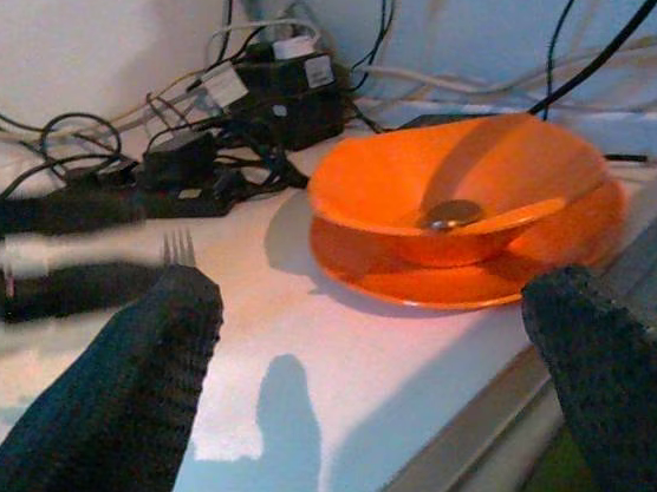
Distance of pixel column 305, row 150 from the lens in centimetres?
61.4 cm
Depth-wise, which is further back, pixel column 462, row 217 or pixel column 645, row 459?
pixel column 462, row 217
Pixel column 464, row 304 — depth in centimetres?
25.3 cm
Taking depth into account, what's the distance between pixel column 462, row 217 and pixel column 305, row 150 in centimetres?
31.9 cm
